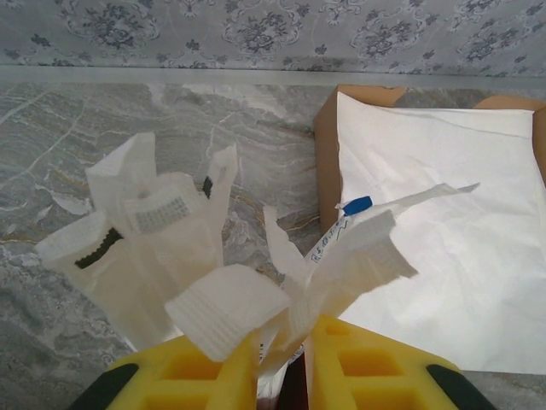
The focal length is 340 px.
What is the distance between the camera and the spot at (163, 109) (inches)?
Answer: 11.2
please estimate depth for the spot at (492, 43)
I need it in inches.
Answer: 12.9
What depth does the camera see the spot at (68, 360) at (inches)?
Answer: 9.1
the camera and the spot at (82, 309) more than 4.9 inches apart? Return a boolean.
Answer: true
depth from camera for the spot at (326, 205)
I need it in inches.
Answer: 10.7
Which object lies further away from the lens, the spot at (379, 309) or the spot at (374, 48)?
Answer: spot at (374, 48)
